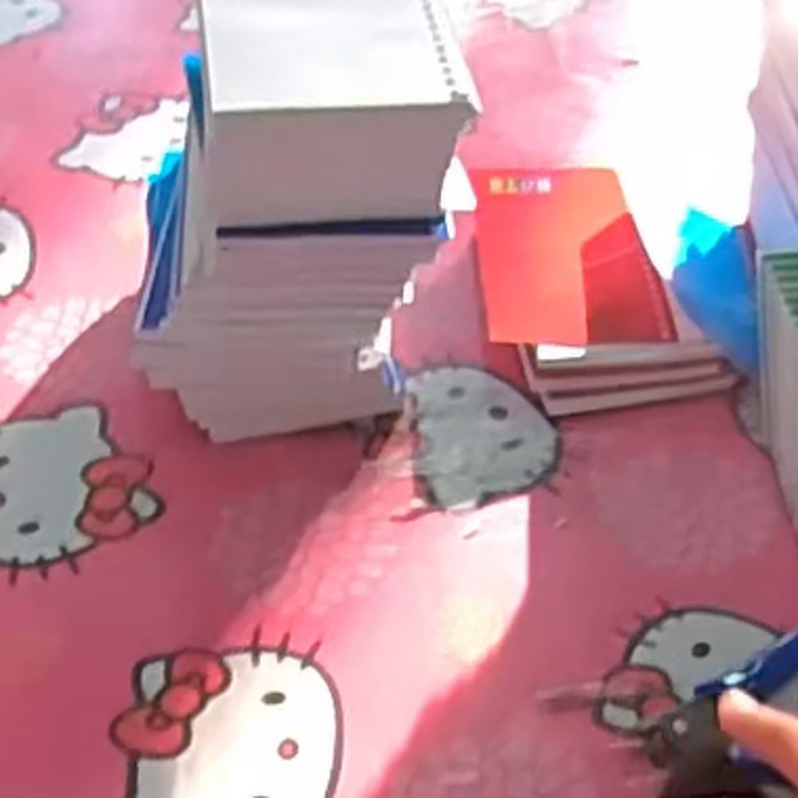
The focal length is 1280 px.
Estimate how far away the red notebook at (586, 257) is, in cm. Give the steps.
Endpoints: (481, 289), (666, 289)
Physical span: about 8.4 cm
Span in the image = 666 - 481 = 185 px
Distance = focal length * physical span / span in the image = 1280 * 8.4 / 185 = 58.1 cm
